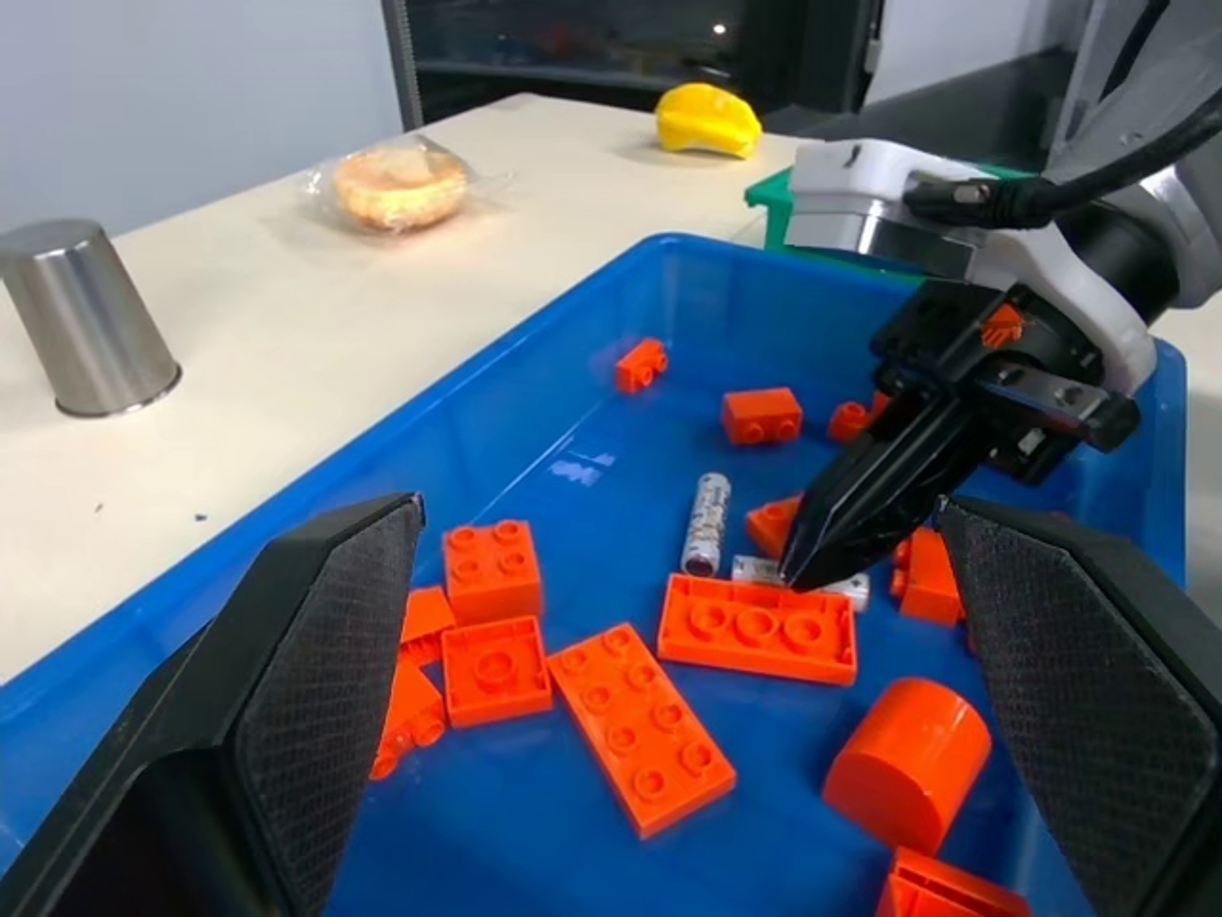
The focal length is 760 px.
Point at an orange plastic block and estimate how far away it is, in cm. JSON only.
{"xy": [663, 765], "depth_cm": 20.3}
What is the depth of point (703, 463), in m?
0.318
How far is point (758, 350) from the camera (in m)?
0.371
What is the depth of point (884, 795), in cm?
18.4
